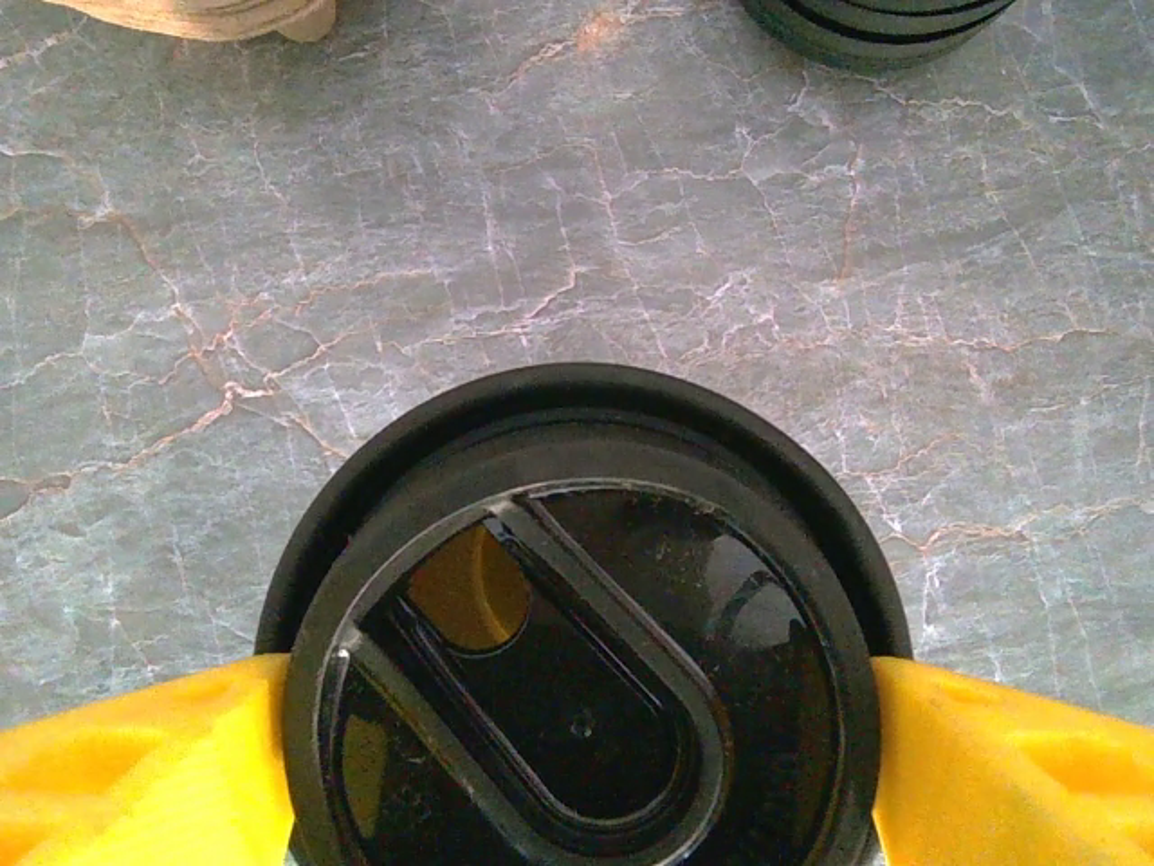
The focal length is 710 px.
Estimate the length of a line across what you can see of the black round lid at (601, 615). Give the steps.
Actual size ≈ 8.7 cm
Edge pixels: (264, 615), (902, 615)
Size in the image = 902 - 264 = 638 px
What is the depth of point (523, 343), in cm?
20.5
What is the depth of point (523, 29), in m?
0.207
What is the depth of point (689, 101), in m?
0.206
